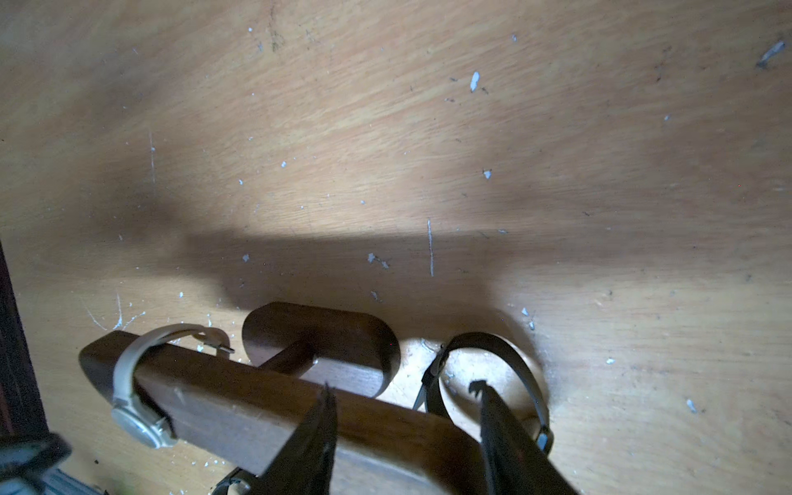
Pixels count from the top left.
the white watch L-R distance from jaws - 13.6 cm left.
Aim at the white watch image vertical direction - Down.
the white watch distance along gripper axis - 2.6 cm.
